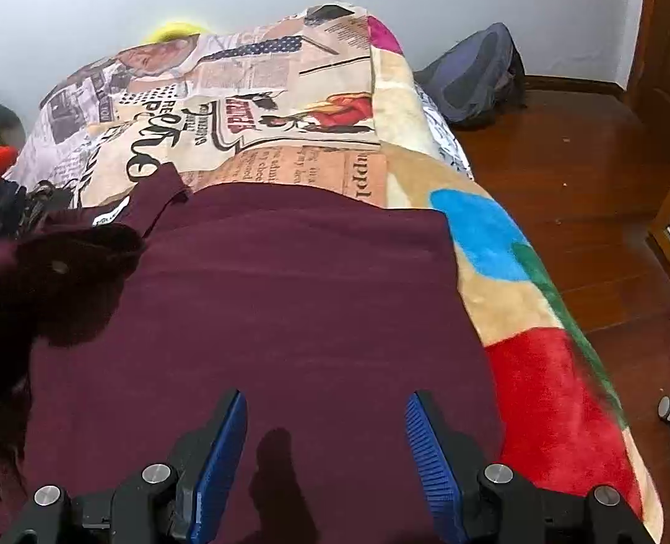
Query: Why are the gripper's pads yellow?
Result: The gripper's pads are actually blue, not yellow.
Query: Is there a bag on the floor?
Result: Yes, a dark grey and blue bag is on the floor by the wall.
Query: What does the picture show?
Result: A maroon garment is spread over a colourful blanket and newspaper-print fabric, with two gripper fingers in front and a wooden floor to the right.
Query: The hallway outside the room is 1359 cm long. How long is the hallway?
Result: The hallway is 1359 cm long.
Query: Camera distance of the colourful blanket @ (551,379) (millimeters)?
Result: 177
